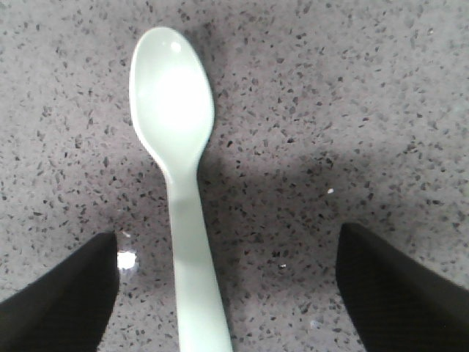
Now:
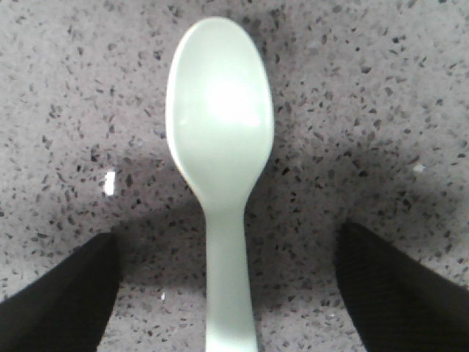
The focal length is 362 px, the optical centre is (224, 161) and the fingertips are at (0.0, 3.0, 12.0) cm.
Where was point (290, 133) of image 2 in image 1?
[230, 113]
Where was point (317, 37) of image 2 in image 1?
[241, 40]
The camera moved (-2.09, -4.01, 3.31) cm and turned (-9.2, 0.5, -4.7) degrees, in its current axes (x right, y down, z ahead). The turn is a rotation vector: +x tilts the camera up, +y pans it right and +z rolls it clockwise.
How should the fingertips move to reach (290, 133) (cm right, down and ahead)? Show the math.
Same point in image 1: (230, 113)
Lens distortion: small
With the camera's turn undone = (230, 113) rotated by (9.2, -0.5, 4.7) degrees = (233, 53)
Shift in y = 53 − 133 = -80 px
Pixels from centre = 53 − 161 = -108 px
Depth = (focal length × move down − pixels from centre × move ahead) ÷ shift = (362 × (-4.01) − (-108) × 3.31) ÷ (-80) = (-1451.62 − (-357.48)) ÷ (-80) = -1094.14 ÷ (-80) = 13.7 cm
Right of the camera = (x − centre x) × depth ÷ focal length = (290 − 224) × 13.7 ÷ 362 = 2.5 cm
Down from the camera = (y − centre y) × depth ÷ focal length = (133 − 161) × 13.7 ÷ 362 = -1.1 cm
Offset = (right, down, depth) − fingertips = (2.5, -1.1, 13.7) − (0.0, 3.0, 12.0) = (2.5, -4.1, 1.7) cm
Would the fingertips close on that exact spot? no
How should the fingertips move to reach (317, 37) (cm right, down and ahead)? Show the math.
Same point in image 1: (241, 40)
Lens distortion: small
With the camera's turn undone = (241, 40) rotated by (9.2, -0.5, 4.7) degrees = (252, -27)
Shift in x = 252 − 317 = -65 px
Pixels from centre = 252 − 224 = 28 px
Depth = (focal length × move right − pixels from centre × move ahead) ÷ shift = (362 × (-2.09) − 28 × 3.31) ÷ (-65) = (-756.58 − 92.68) ÷ (-65) = -849.26 ÷ (-65) = 13.1 cm
Right of the camera = (x − centre x) × depth ÷ focal length = (317 − 224) × 13.1 ÷ 362 = 3.4 cm
Down from the camera = (y − centre y) × depth ÷ focal length = (37 − 161) × 13.1 ÷ 362 = -4.5 cm
Offset = (right, down, depth) − fingertips = (3.4, -4.5, 13.1) − (0.0, 3.0, 12.0) = (3.4, -7.5, 1.1) cm
Would the fingertips close on that exact spot? no
